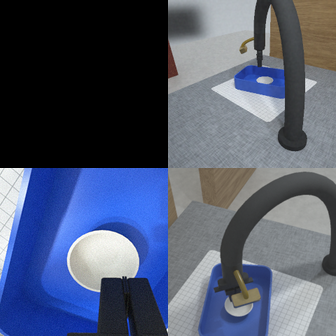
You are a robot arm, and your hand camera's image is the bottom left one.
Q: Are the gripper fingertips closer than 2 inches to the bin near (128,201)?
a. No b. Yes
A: a. No
